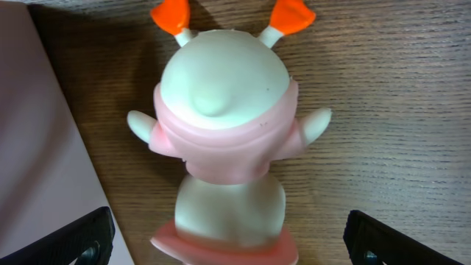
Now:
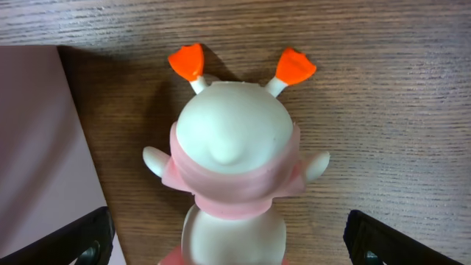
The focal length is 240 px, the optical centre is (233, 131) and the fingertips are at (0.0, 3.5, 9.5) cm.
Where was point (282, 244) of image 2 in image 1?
[282, 212]
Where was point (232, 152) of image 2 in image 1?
[219, 102]
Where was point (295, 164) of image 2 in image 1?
[293, 121]
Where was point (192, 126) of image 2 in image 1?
[175, 79]
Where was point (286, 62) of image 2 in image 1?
[281, 9]
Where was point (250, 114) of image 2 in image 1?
[239, 60]
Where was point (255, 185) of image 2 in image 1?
[247, 141]
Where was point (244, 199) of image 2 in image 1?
[237, 159]
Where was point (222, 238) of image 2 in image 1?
[217, 206]
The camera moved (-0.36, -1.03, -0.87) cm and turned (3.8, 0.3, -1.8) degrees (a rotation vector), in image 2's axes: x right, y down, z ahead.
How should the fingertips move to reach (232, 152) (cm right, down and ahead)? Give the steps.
Same point in image 1: (219, 102)
Lens distortion: small
Corrected for the turn = (219, 102) rotated by (-3.8, -0.3, 1.8) degrees = (218, 118)
Disparity in y = 118 - 152 = -34 px
Pixels from centre = 118 - 131 = -13 px
Depth = (focal length * move down - pixels from centre * move ahead) / disparity = (240 * (-1.03) - (-13) * (-0.87)) / (-34) = (-247.2 - 11.31) / (-34) = -258.51 / (-34) = 7.6 cm
Right of the camera = (x - centre x) * depth / focal length = (232 - 233) * 7.6 / 240 = 0.0 cm
Down from the camera = (y - centre y) * depth / focal length = (152 - 131) * 7.6 / 240 = 0.7 cm
Offset = (right, down, depth) - fingertips = (0.0, 0.7, 7.6) - (0.0, 3.5, 9.5) = (0.0, -2.8, -1.9) cm
Is that point where the fingertips would close? no
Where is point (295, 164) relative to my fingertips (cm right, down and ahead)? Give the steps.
Same point in image 1: (293, 121)
Lens distortion: small
Corrected for the turn = (293, 121) rotated by (-3.8, -0.3, 1.8) degrees = (292, 139)
Disparity in y = 139 - 164 = -25 px
Pixels from centre = 139 - 131 = 8 px
Depth = (focal length * move down - pixels from centre * move ahead) / disparity = (240 * (-1.03) - 8 * (-0.87)) / (-25) = (-247.2 - (-6.96)) / (-25) = -240.24 / (-25) = 9.6 cm
Right of the camera = (x - centre x) * depth / focal length = (295 - 233) * 9.6 / 240 = 2.5 cm
Down from the camera = (y - centre y) * depth / focal length = (164 - 131) * 9.6 / 240 = 1.3 cm
Offset = (right, down, depth) - fingertips = (2.5, 1.3, 9.6) - (0.0, 3.5, 9.5) = (2.5, -2.2, 0.1) cm
Is that point where the fingertips would close? no
